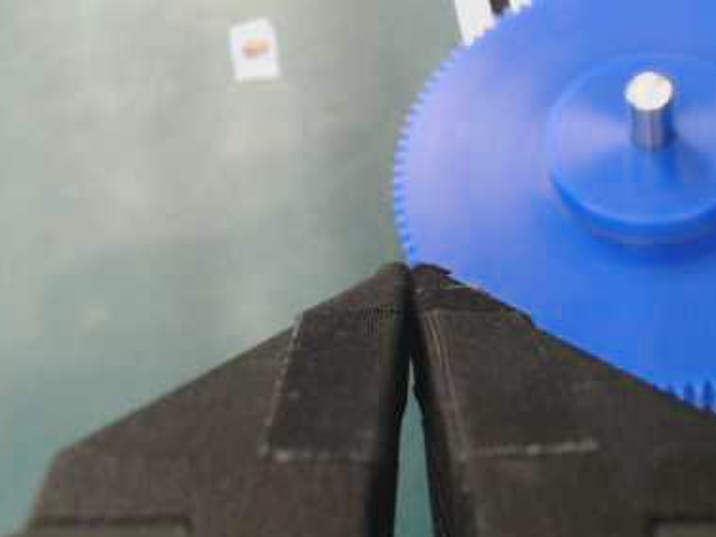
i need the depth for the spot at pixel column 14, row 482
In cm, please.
36.8
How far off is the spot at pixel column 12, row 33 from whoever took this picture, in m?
0.468
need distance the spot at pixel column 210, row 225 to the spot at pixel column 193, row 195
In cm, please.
1.5
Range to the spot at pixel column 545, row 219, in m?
0.258
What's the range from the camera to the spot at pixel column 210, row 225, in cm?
39.9
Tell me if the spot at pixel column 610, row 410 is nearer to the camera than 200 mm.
Yes
